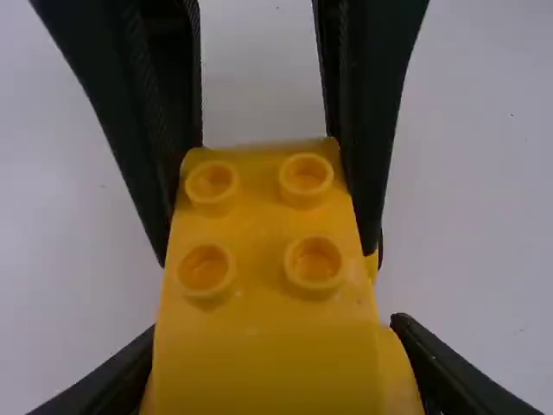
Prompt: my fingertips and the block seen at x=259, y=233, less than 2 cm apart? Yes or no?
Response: no

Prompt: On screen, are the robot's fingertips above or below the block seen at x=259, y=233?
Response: below

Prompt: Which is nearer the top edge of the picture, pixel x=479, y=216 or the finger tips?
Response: pixel x=479, y=216

